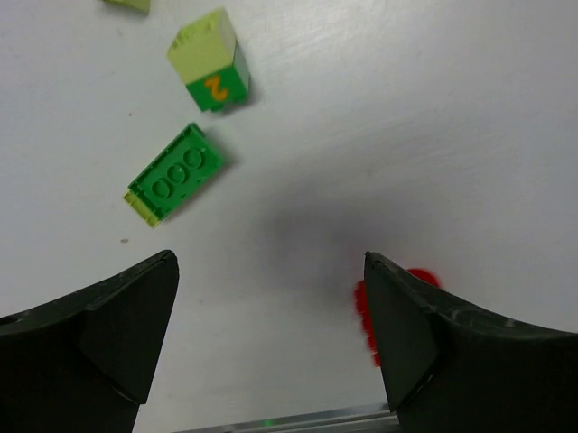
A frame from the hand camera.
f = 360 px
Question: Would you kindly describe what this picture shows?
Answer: A robot gripper's two dark fingers are seen above a pale surface with a few green, yellowish and red toy pieces scattered on it.

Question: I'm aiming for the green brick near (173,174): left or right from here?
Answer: Left

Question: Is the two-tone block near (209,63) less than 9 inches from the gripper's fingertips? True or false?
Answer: True

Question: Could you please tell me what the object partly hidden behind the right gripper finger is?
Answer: It is a red plastic piece with a bumpy outline, possibly a toy brick.

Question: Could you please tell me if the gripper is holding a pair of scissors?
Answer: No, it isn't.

